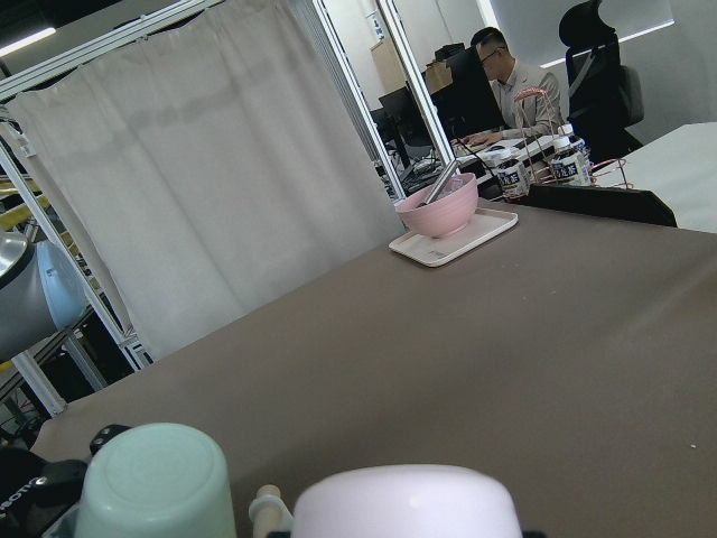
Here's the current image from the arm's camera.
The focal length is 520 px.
**Question:** In the actual world, pixel 149,211 is how far from pixel 68,187? (in m)
**Answer:** roughly 0.26m

**Question:** For this photo, is pixel 142,99 or pixel 320,392 closer to the camera?
**Answer:** pixel 320,392

**Question:** camera to pixel 519,256 distance pls
(in m)
**Answer:** roughly 0.90m

**Question:** Find the distance between pixel 378,221 and the camera. (in m)
**Answer:** roughly 2.03m

**Question:** Tell me the distance from the viewpoint to pixel 68,187. (in m)
**Answer:** roughly 1.75m

**Question:** What's the distance between pixel 142,99 and pixel 378,221? (in m)
**Answer:** roughly 0.94m

